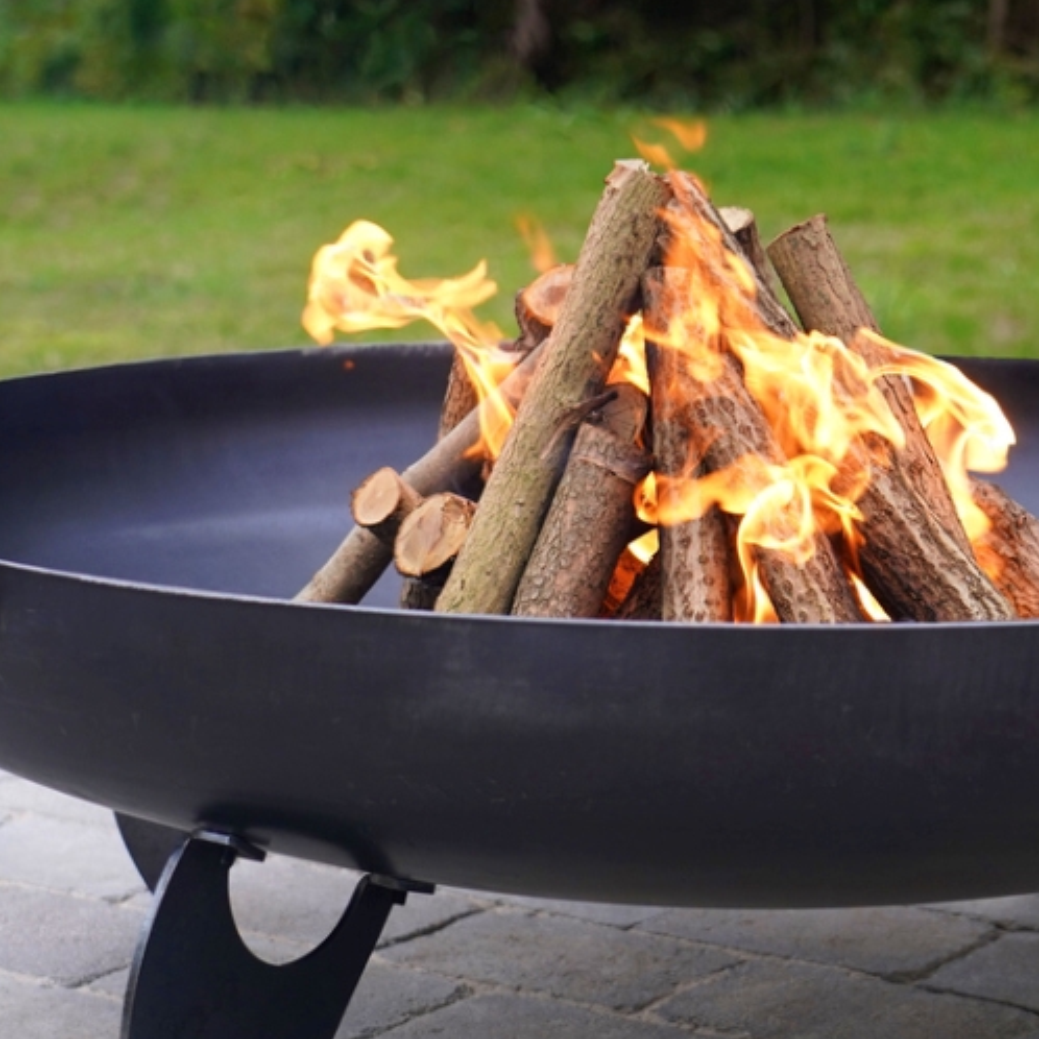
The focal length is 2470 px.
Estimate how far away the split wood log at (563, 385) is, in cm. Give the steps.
Edges: (649, 171), (469, 614)
Real size ≈ 41.1 cm
Size in pixels = √((649 − 469)² + (614 − 171)²) = 478 px
Depth = focal length × real size / size in pixels = 2470 × 41.1 / 478 = 212.4 cm
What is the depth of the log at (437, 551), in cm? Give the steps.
Edges: (451, 492), (402, 606)
Real size ≈ 10.8 cm
Size in pixels = √((451 − 402)² + (606 − 492)²) = 124 px
Depth = focal length × real size / size in pixels = 2470 × 10.8 / 124 = 215.1 cm
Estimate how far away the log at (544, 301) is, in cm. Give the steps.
Edges: (565, 263), (527, 348)
Real size ≈ 9.0 cm
Size in pixels = √((565 − 527)² + (348 − 263)²) = 93 px
Depth = focal length × real size / size in pixels = 2470 × 9.0 / 93 = 239.0 cm
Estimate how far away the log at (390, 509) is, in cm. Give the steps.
Edges: (400, 474), (361, 528)
Real size ≈ 5.8 cm
Size in pixels = √((400 − 361)² + (528 − 474)²) = 67 px
Depth = focal length × real size / size in pixels = 2470 × 5.8 / 67 = 213.8 cm
